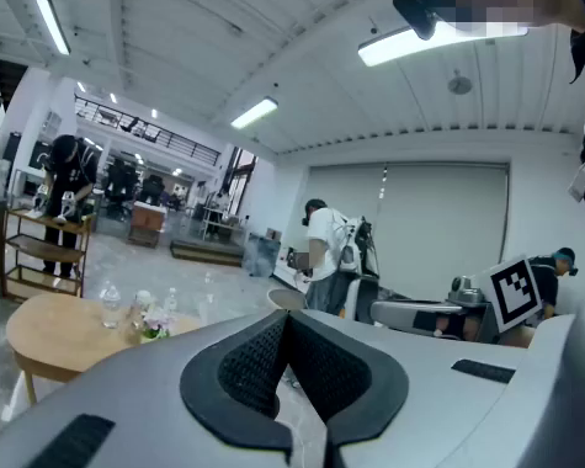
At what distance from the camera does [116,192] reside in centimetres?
293.5

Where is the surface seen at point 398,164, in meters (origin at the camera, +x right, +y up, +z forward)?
(1.674, 1.067, 2.602)

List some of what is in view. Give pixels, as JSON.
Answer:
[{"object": "table", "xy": [56, 336]}]

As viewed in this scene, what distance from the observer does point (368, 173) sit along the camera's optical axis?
2.958m

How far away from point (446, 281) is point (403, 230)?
0.893 metres

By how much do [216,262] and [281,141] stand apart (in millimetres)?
2893

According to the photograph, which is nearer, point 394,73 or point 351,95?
point 394,73

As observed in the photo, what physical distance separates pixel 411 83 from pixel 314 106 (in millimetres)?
1312

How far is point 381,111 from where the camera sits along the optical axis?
1992mm

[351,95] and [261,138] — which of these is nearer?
[351,95]

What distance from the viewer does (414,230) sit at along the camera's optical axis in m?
2.366

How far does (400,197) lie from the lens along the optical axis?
254.6 cm

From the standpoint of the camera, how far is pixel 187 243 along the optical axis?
3.458 m

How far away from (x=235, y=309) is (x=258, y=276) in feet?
5.055

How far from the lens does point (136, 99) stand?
231.2 cm

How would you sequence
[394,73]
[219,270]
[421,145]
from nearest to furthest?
[394,73], [421,145], [219,270]

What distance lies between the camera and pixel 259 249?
11.793 feet

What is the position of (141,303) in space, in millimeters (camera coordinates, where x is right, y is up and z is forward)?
(-702, -341, 702)
